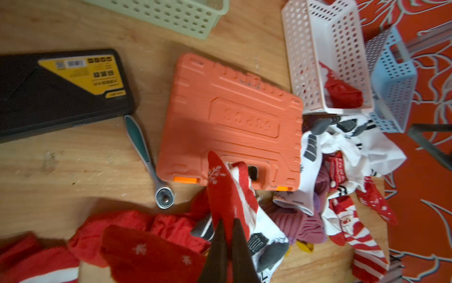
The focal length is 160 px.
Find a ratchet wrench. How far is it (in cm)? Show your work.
Location: (146, 157)
Opposite edges: (130, 115), (168, 208)
Size in pixels = √((168 − 130)² + (208 − 115)²) = 100 px
True size ≈ 14.6 cm
Distance = focal length × true size / size in pixels = 160 × 14.6 / 100 = 23.4 cm
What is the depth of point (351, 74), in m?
0.456
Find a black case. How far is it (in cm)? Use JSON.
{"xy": [61, 85], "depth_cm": 20.0}
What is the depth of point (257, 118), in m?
0.288
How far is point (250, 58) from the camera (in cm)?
36.4
